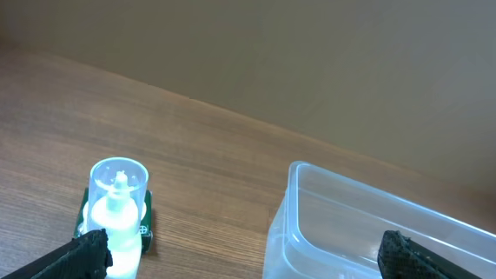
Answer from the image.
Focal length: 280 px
State the distance between the gripper fingertips and the green box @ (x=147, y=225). Answer in millimeters.
Answer: 198mm.
